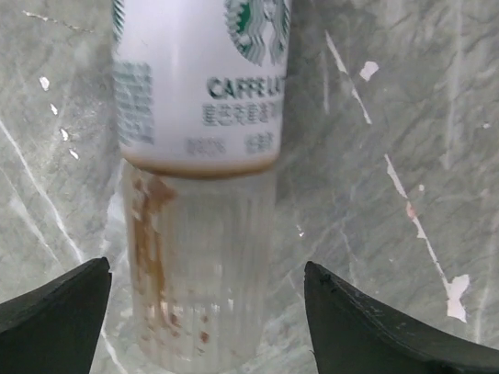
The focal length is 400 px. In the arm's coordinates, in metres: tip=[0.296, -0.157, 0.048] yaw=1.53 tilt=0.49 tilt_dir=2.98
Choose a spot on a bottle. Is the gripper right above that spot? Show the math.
Bottle: pixel (199, 51)
Where the gripper would land: (206, 269)
Offset right in the image ≈ -0.002 m
Offset up in the image ≈ 0.075 m
Image right, in the arm's axes = (cos(yaw), sin(yaw)) = (cos(1.53), sin(1.53)) = (0.041, 0.999)
Image up, in the arm's axes = (-sin(yaw), cos(yaw)) = (-0.999, 0.041)
Move = offset right × image right + offset up × image up = -0.002 × (0.041, 0.999) + 0.075 × (-0.999, 0.041) = (-0.075, 0.001) m
New position = tip + move = (0.296, -0.157) + (-0.075, 0.001) = (0.221, -0.156) m
Distance to move = √((-0.075)² + 0.001²) = 0.075 m
Lined up (within 0.02 m)? 0.075 ≥ 0.02, so no
